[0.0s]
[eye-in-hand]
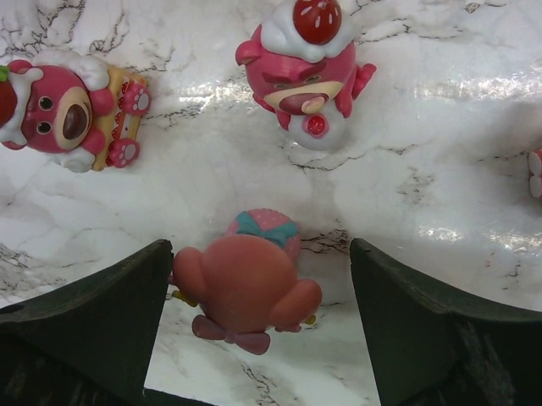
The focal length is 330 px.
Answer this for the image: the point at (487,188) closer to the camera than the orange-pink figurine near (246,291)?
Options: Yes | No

No

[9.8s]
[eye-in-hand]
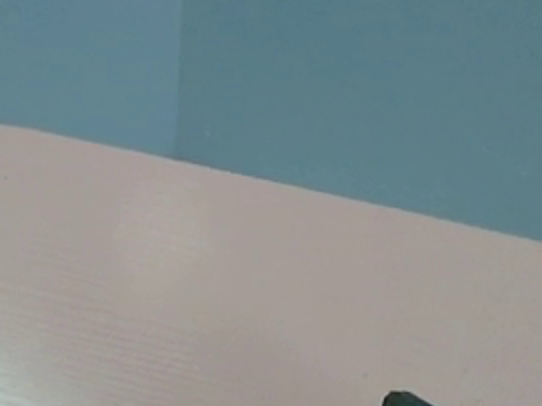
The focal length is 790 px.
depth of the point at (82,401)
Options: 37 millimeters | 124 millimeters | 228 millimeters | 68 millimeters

228 millimeters

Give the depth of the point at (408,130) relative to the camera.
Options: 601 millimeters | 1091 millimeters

601 millimeters

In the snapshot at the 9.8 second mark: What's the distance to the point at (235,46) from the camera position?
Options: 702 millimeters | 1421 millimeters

702 millimeters

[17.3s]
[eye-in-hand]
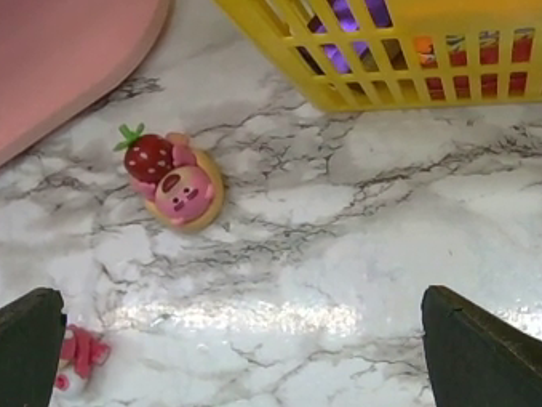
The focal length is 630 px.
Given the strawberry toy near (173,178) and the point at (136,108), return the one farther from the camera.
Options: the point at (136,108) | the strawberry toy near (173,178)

the point at (136,108)

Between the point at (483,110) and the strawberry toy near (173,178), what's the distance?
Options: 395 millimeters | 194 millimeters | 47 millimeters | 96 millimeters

194 millimeters

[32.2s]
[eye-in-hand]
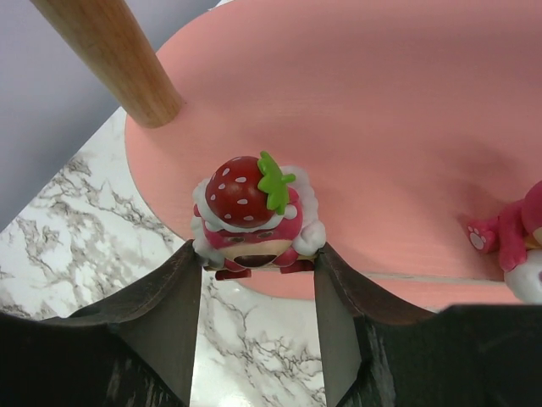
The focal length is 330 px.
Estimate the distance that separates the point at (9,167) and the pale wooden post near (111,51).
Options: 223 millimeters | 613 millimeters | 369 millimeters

369 millimeters

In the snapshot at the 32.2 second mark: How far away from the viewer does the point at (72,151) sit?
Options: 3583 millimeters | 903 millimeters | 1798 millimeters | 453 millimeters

453 millimeters

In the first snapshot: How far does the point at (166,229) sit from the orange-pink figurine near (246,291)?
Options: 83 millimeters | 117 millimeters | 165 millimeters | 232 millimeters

83 millimeters

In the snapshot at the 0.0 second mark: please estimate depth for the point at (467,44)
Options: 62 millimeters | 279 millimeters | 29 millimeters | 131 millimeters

131 millimeters

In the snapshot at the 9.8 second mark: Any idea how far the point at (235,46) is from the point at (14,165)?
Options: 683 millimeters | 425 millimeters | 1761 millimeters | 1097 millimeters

425 millimeters

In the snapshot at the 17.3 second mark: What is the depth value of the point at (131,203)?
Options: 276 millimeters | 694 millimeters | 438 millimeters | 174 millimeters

438 millimeters

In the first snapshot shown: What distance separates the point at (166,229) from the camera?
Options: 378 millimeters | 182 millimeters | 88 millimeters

182 millimeters

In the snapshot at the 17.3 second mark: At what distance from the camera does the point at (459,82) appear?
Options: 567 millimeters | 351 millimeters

351 millimeters

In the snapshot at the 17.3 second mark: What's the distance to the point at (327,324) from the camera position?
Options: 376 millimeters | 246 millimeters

376 millimeters

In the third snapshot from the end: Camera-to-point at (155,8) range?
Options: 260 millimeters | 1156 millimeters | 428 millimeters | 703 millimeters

703 millimeters

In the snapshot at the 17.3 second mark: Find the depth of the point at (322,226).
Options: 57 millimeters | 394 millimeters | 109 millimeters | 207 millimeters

394 millimeters

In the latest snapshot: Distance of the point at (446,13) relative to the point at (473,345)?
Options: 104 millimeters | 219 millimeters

219 millimeters

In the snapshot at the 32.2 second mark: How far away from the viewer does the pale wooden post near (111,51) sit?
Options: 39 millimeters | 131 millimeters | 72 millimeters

131 millimeters

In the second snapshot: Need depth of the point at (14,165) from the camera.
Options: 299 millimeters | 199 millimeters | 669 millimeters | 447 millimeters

299 millimeters

